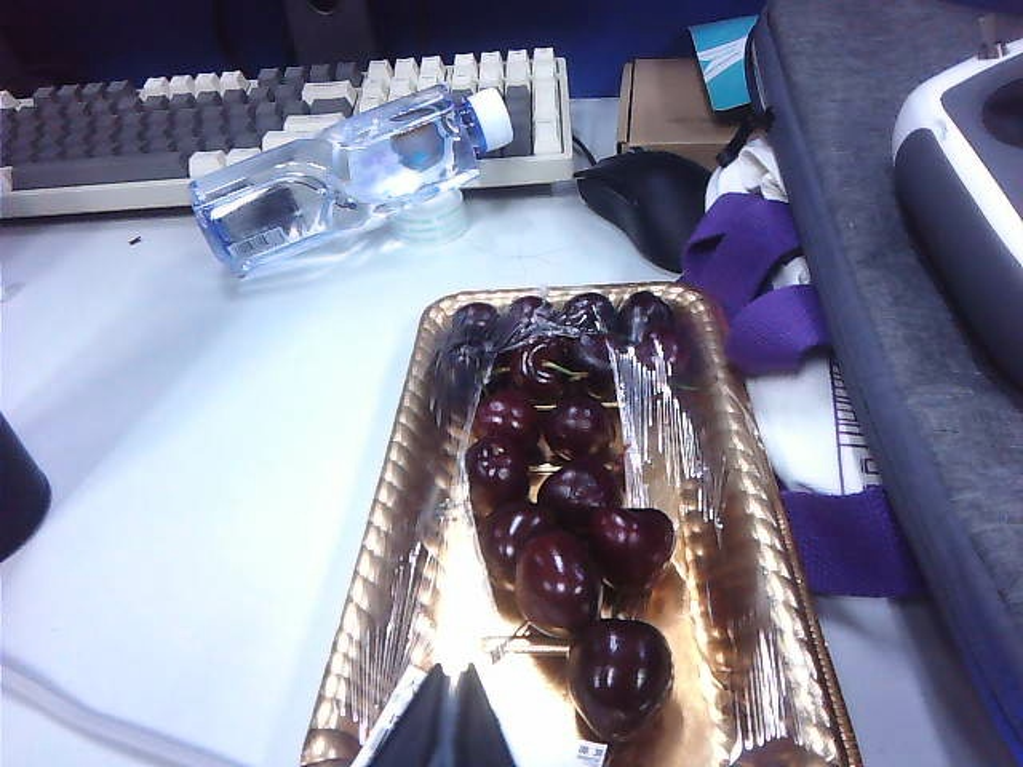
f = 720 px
**Question:** If this photo were flipped top-to-bottom, on which side of centre would the bottle at (264, 208) be: right or left?
[a] left [b] right
**Answer:** [a] left

**Question:** Between the bottle at (264, 208) and the image centre, which has the larger pixel x-coordinate, the centre or the object?
[a] the centre [b] the object
**Answer:** [a] the centre

